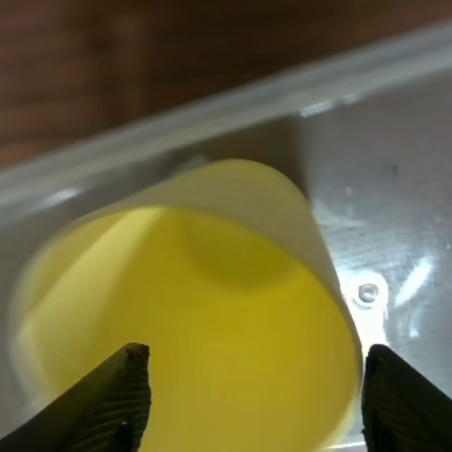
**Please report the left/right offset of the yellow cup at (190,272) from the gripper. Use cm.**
Roughly 2.1 cm to the left.

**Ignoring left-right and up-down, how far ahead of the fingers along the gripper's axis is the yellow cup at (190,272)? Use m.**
About 0.065 m, forward only.

